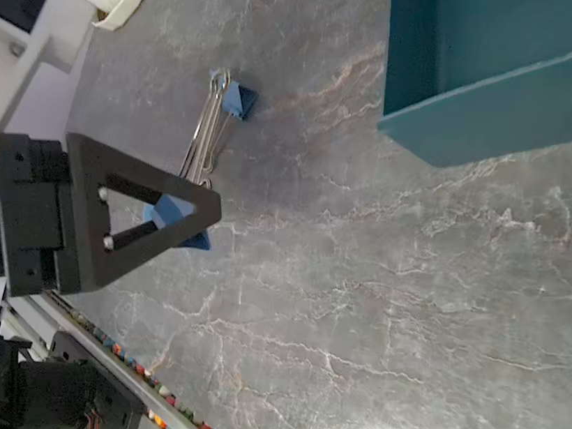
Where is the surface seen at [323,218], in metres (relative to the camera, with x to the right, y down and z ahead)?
(0.027, 0.004, 0.324)

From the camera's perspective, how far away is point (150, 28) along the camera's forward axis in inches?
22.14

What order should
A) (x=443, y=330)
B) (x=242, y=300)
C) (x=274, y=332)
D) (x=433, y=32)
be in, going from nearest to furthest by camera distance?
(x=443, y=330)
(x=433, y=32)
(x=274, y=332)
(x=242, y=300)

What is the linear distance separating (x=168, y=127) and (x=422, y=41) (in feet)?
0.946

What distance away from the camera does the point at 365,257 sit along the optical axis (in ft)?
0.959

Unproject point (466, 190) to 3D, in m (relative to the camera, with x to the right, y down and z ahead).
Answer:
(0.102, -0.012, 0.258)

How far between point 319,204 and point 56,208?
166mm

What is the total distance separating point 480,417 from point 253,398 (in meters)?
0.165

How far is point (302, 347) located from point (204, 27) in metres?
0.316

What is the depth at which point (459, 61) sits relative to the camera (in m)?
0.280

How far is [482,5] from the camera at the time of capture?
0.911 feet

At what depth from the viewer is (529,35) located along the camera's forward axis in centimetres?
25.4

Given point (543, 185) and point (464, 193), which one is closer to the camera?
point (543, 185)

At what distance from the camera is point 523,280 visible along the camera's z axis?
8.80 inches

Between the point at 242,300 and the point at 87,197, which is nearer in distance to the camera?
the point at 87,197

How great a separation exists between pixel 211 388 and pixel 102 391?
0.469 feet

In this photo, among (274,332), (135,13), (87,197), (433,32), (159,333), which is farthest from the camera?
(135,13)

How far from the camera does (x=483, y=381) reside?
0.224m

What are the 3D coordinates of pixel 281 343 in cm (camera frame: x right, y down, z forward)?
(-0.2, 8.5, 32.3)

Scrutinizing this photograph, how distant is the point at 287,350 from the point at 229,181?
0.487 ft

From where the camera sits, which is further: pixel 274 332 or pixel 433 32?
pixel 274 332

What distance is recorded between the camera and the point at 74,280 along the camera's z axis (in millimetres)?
219

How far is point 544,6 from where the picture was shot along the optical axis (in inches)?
9.92
